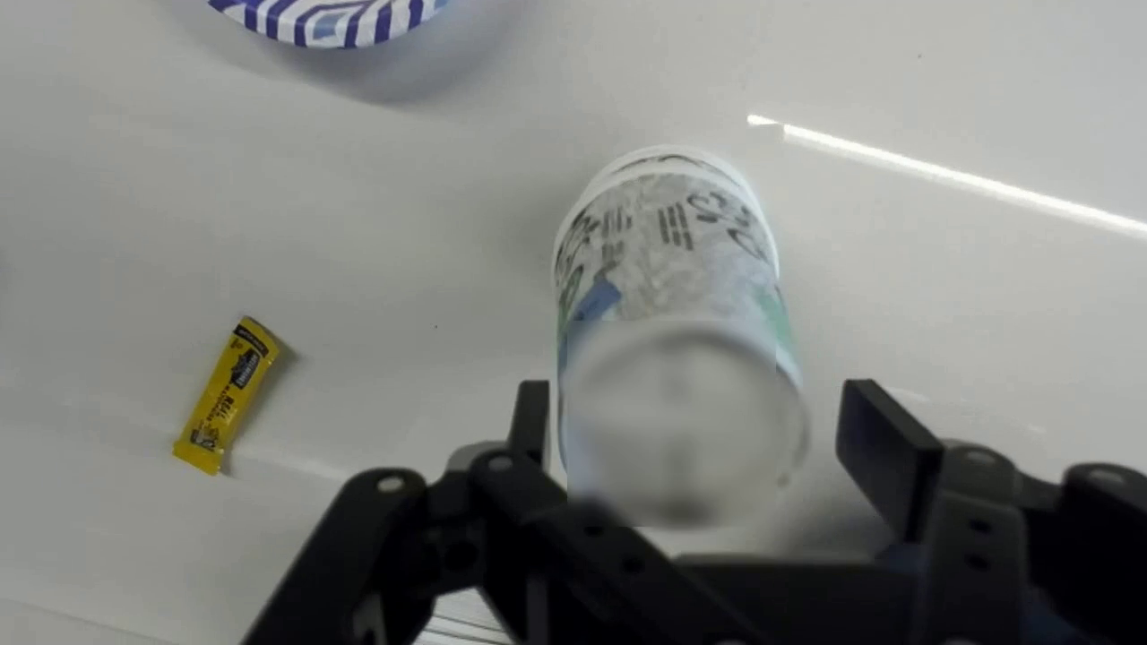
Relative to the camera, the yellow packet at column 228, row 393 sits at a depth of 35.9 centimetres.
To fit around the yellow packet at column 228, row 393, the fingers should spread 2.7 centimetres.
